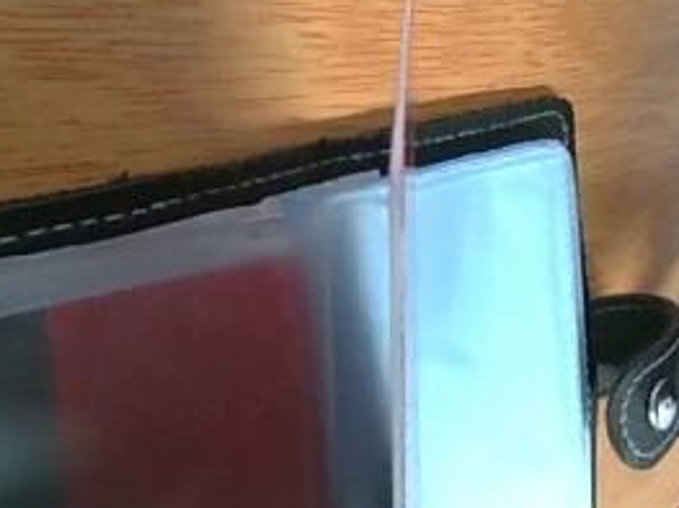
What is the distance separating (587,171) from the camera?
19.8 cm

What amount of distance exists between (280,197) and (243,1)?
25 mm

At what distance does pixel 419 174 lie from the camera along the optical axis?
0.478 ft

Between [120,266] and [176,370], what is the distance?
14mm

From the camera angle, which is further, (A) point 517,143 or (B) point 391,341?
(A) point 517,143

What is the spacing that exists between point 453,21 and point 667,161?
89 millimetres

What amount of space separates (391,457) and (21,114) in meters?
0.068

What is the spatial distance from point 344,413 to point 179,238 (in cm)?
3.5

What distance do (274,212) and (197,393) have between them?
2.4 centimetres

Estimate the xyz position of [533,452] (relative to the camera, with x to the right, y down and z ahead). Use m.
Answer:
(0.032, 0.033, 0.166)

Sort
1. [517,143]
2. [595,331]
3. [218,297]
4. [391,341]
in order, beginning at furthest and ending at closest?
[595,331], [517,143], [391,341], [218,297]

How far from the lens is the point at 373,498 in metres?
0.139

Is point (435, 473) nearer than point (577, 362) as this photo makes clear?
Yes

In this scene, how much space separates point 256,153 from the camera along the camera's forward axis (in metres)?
0.130

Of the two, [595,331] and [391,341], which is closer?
[391,341]

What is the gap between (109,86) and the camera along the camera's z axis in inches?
4.43

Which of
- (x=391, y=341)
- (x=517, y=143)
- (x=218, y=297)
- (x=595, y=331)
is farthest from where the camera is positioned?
(x=595, y=331)

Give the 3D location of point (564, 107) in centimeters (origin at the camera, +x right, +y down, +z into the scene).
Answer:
(4.1, -2.7, 18.2)

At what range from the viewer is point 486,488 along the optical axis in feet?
0.514

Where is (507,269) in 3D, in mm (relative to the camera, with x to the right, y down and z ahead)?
(27, 2, 159)

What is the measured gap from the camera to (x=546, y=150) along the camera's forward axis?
0.169 metres

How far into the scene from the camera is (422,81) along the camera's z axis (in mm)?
156

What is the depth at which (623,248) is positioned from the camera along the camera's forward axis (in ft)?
0.697
